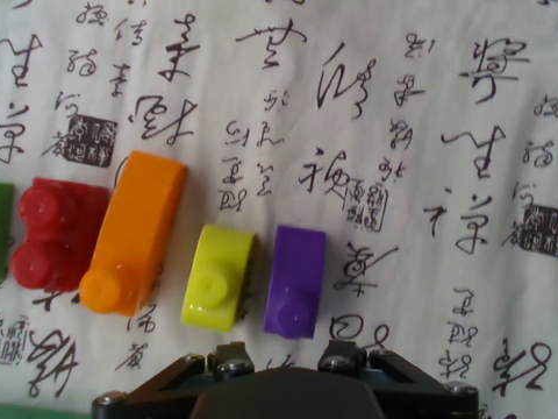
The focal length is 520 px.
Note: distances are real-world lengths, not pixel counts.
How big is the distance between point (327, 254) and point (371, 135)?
0.08 metres

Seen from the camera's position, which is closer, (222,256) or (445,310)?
(222,256)

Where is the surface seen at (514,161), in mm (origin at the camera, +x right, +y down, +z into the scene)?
(155, -32, 342)

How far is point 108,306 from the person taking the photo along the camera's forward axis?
0.29 metres

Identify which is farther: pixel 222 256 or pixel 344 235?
pixel 344 235

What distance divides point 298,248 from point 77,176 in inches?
5.94

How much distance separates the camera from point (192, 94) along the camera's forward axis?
34.3cm

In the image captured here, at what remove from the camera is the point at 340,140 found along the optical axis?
343 mm

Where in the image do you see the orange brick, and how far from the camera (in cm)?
(135, 232), 30.7 cm

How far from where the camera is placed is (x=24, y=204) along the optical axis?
28.8 centimetres

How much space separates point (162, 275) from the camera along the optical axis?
1.125 feet

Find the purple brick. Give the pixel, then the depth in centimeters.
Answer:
[297,281], 30.6 centimeters

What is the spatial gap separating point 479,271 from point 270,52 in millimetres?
198

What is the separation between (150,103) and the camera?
343 mm

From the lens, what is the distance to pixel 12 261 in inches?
11.36

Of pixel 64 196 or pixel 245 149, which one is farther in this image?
pixel 245 149

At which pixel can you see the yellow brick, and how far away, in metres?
(217,277), 0.288 metres

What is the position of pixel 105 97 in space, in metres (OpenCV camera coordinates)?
(-0.112, -0.072, 0.343)

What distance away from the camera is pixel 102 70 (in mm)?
343

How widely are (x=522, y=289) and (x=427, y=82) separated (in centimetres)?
14.9
